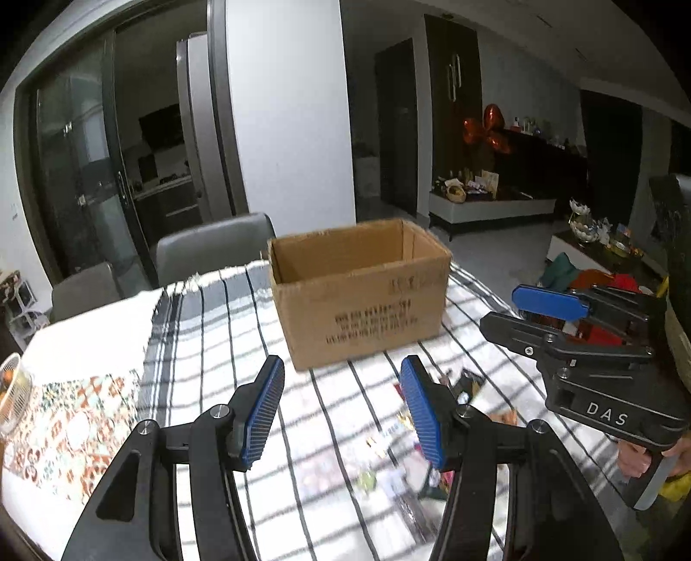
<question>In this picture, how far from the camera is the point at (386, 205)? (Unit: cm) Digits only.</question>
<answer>328</answer>
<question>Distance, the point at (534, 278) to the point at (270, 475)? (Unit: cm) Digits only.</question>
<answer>226</answer>
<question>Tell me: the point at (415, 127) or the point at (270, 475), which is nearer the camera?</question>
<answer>point at (270, 475)</answer>
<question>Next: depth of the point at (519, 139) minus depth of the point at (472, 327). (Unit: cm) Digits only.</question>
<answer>170</answer>
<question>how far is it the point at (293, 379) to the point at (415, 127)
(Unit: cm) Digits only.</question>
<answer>284</answer>
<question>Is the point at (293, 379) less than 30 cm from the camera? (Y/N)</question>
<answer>N.</answer>
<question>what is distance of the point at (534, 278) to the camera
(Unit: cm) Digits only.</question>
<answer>175</answer>
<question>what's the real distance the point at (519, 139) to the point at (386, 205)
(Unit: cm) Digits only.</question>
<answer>194</answer>
